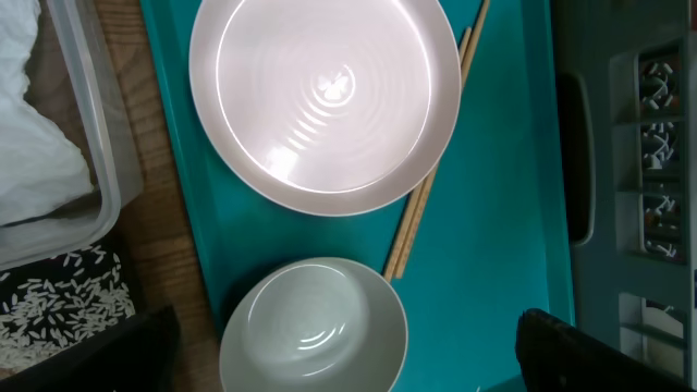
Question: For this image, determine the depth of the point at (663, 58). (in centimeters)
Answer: about 24.0 centimeters

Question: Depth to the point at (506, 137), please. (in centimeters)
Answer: about 30.9 centimeters

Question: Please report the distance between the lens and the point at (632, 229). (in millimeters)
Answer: about 282 millimeters

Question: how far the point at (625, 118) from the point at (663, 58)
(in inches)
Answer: about 1.8 inches

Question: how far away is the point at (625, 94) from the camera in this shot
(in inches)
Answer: about 10.5 inches

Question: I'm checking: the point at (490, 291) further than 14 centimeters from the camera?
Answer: yes

